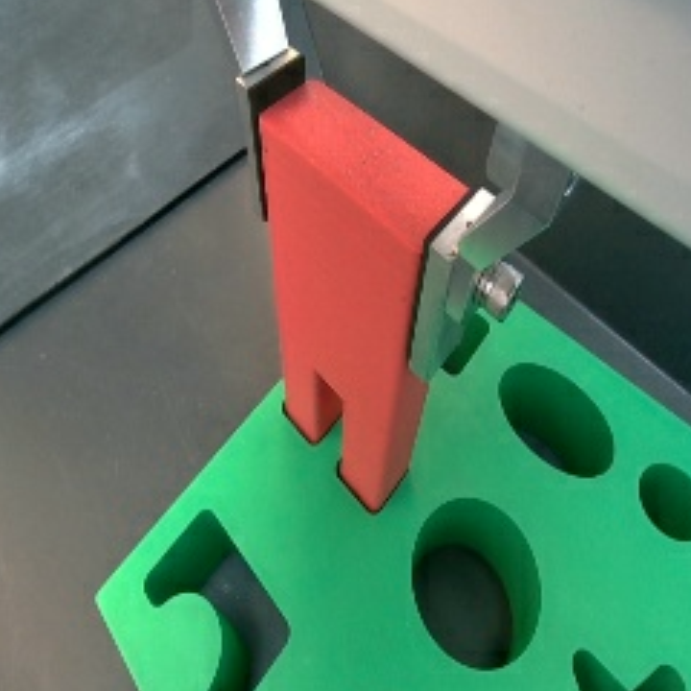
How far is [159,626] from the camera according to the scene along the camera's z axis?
0.187 metres

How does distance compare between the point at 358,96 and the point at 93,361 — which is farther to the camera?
the point at 358,96

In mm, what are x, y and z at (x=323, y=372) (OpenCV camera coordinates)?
(-9, 8, 175)

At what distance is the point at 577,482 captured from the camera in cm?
20.5

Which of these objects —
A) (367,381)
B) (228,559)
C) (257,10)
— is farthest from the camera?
(228,559)

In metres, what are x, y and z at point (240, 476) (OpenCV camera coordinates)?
(-0.051, 0.047, 0.214)

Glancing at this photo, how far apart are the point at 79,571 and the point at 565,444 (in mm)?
281

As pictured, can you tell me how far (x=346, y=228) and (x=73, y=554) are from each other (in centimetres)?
23.6

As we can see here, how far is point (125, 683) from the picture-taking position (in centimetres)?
22.3

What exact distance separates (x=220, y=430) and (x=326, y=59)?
289mm

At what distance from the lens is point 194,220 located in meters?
0.373

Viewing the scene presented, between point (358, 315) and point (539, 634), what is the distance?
4.87 inches

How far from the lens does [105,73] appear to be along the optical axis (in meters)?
0.360

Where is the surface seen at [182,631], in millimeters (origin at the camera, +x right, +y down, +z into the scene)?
(-69, 91, 185)

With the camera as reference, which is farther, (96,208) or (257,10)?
(96,208)

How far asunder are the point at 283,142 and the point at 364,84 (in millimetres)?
302

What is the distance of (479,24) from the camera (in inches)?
2.91

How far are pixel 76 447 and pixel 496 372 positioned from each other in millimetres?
262

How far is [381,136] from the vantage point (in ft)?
0.427

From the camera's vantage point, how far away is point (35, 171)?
339 mm

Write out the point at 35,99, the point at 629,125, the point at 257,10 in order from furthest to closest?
the point at 35,99 → the point at 257,10 → the point at 629,125

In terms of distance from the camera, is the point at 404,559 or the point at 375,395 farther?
the point at 404,559

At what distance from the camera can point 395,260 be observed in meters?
0.118
